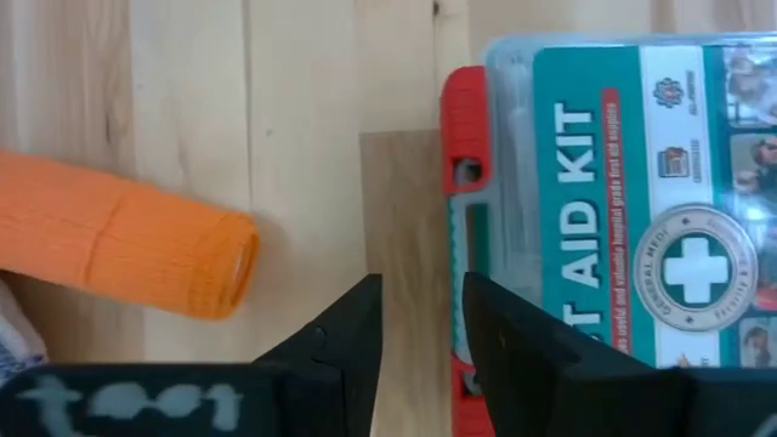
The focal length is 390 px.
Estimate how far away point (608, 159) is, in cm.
10.6
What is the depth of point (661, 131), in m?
0.106
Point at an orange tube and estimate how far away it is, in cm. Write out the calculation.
Location: (114, 238)
Edges: (103, 296), (134, 182)
Size in the image = √((134 - 103)² + (296 - 182)²) = 118 px
Physical size ≈ 3.7 cm
Depth = focal length · physical size / size in the image = 390 · 3.7 / 118 = 12.2 cm
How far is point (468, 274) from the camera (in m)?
0.104
